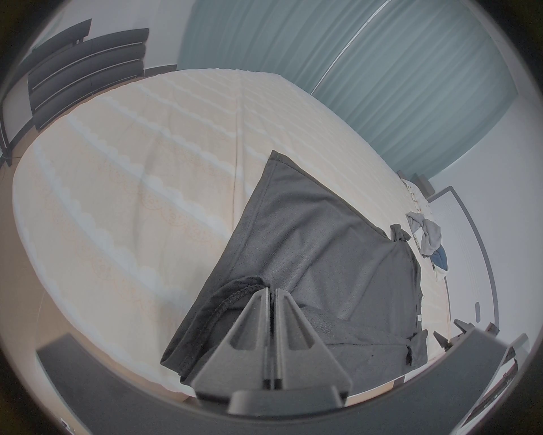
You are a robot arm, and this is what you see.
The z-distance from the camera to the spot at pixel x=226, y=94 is 307mm.
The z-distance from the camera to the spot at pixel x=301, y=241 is 180mm.
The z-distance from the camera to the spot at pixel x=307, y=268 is 165mm.
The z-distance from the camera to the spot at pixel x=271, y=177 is 212mm.
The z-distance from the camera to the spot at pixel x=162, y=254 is 109mm.
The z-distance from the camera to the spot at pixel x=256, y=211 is 172mm.
